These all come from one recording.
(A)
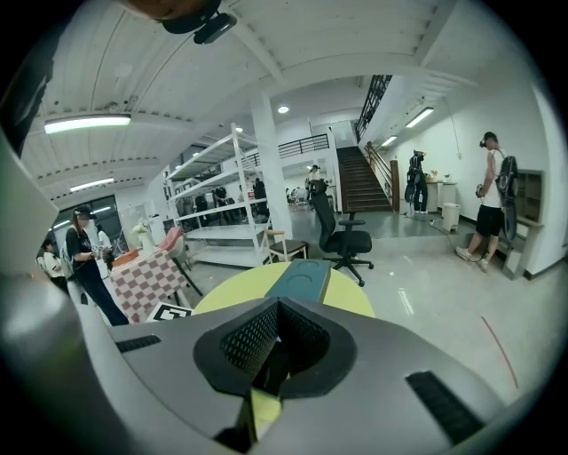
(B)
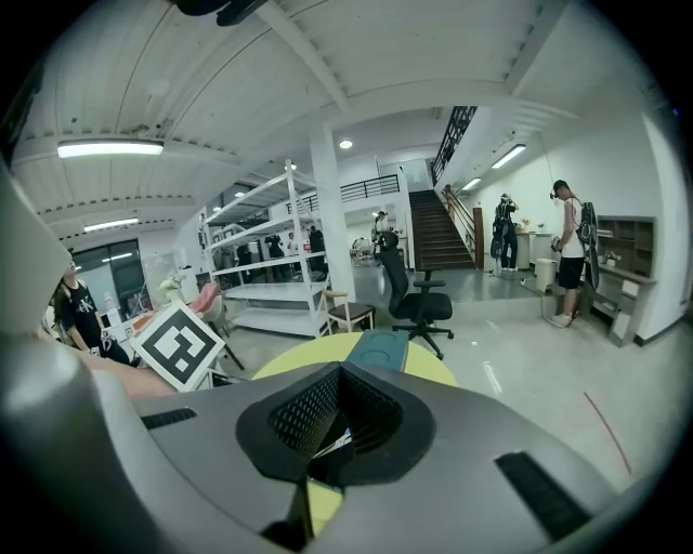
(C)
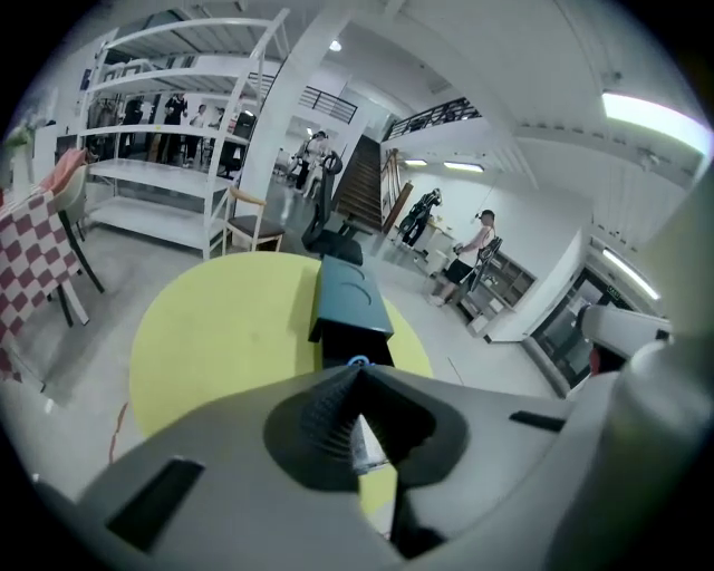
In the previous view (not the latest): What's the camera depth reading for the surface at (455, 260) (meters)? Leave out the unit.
2.96
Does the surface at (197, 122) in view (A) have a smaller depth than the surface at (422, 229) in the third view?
Yes
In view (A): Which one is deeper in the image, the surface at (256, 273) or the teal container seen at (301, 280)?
surface at (256, 273)
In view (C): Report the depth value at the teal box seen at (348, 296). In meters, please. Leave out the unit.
0.34
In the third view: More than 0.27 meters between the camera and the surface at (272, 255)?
Yes
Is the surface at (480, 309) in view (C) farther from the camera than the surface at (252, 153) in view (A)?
No
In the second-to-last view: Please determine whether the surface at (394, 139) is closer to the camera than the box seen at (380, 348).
No
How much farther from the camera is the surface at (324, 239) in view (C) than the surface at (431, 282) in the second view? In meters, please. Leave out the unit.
0.27
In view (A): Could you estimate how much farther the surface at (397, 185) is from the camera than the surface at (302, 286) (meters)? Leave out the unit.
2.01
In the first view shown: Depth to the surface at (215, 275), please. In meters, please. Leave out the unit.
1.84
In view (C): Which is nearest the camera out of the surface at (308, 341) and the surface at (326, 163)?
surface at (308, 341)
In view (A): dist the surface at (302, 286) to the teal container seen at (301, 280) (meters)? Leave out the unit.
0.03
